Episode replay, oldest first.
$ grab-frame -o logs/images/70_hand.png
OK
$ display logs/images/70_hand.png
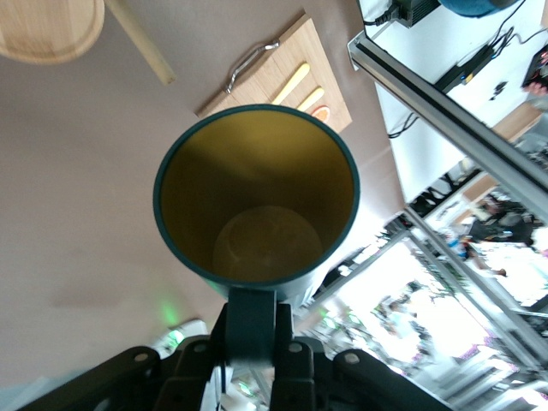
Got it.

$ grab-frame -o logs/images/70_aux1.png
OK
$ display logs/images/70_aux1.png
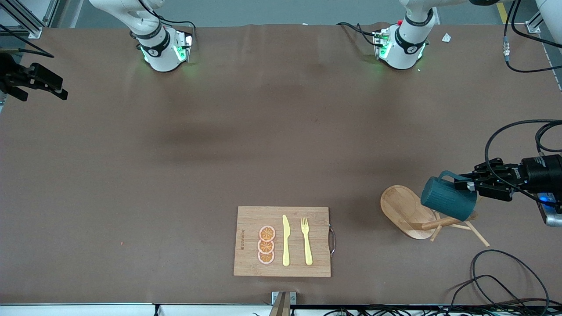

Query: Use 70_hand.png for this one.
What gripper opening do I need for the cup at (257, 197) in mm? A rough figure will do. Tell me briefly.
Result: I'd put it at 80 mm.
